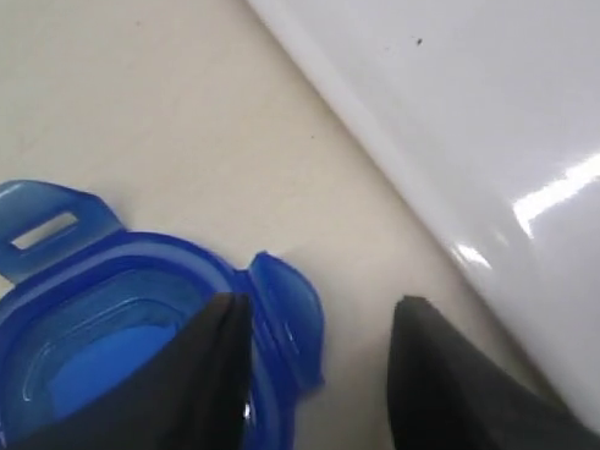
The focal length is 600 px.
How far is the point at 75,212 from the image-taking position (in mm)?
156

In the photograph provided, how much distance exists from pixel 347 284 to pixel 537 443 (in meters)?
0.076

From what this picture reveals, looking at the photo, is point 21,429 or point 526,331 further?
point 21,429

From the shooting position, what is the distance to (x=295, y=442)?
0.138 meters

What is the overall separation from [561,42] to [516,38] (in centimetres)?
1.0

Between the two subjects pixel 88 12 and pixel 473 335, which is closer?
pixel 473 335

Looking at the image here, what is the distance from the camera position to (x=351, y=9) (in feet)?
0.503

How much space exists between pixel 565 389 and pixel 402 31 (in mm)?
91

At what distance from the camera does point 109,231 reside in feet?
0.519

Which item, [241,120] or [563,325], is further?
[241,120]

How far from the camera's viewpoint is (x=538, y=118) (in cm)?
13.6

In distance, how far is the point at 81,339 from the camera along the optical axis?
15.4 centimetres

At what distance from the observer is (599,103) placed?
0.439 feet

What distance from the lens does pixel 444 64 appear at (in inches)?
5.69

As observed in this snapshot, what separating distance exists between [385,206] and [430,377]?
0.056 meters

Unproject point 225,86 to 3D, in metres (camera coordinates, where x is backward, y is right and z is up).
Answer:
(-0.160, -0.020, 0.037)

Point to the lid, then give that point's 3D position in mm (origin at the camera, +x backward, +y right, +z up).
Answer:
(72, 330), at (-155, -57, -26)

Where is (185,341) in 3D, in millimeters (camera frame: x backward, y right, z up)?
(-97, -18, -18)
